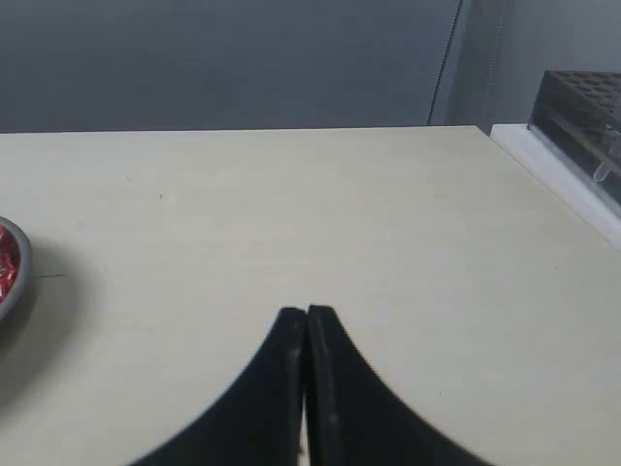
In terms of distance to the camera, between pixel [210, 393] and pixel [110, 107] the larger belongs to pixel [110, 107].
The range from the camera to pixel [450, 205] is 0.522 m.
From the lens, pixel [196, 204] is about 0.503 m away.
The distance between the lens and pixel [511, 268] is 0.436 m.
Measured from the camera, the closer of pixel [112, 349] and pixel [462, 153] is pixel [112, 349].
